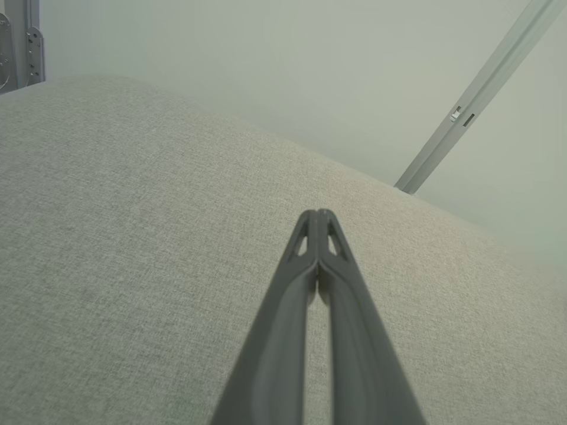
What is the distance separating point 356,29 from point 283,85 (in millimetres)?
202

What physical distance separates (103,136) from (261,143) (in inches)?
7.30

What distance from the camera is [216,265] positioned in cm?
22.6

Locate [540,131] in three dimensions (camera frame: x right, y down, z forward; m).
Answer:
(0.655, -0.207, 0.661)

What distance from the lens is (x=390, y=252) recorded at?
0.312 meters

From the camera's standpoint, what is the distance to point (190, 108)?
16.17 inches

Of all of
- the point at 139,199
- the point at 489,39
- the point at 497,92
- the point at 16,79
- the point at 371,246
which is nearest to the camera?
the point at 139,199

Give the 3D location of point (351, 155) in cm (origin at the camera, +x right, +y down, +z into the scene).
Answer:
(18.4, -15.6, 76.5)

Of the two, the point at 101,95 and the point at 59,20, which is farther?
the point at 59,20

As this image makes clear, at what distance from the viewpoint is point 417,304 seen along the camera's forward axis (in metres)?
0.269

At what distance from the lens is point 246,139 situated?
39.7 centimetres

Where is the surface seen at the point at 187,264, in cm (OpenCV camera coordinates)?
(-6.9, 3.7, 21.8)

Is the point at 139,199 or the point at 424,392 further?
the point at 139,199

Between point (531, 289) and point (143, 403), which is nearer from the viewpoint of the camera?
point (143, 403)

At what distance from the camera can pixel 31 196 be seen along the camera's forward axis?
0.714ft

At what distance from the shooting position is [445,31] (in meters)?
0.568

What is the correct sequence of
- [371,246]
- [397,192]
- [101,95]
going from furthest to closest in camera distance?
[397,192] > [101,95] > [371,246]

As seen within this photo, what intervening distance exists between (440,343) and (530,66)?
70.6 cm

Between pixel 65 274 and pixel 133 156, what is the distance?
135mm

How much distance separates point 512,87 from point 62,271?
2.849 ft

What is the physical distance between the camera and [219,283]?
0.216m

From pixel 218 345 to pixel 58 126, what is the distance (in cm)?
26.1

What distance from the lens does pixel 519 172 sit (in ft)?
2.393
